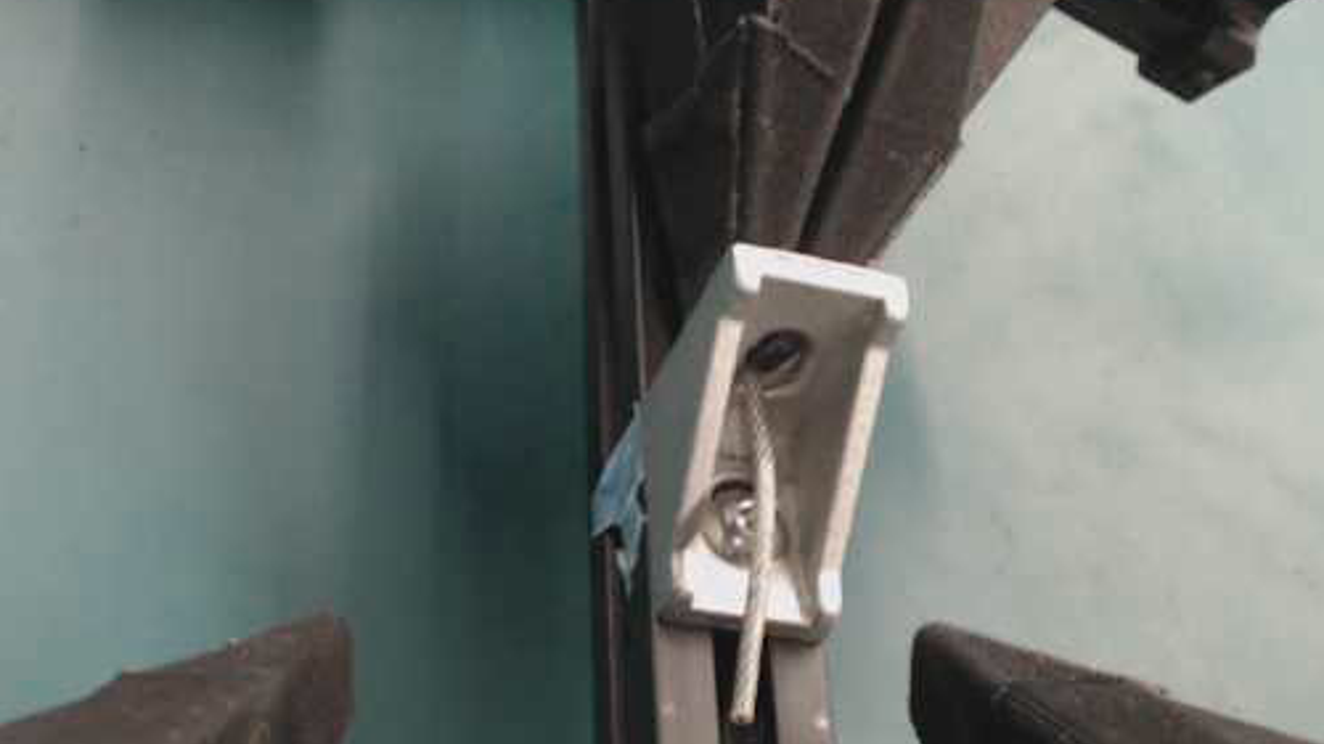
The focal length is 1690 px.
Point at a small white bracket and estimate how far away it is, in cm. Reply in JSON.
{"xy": [832, 311], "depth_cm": 16.9}
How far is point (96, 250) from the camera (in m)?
0.221
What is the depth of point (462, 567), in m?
0.213
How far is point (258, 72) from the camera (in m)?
0.248
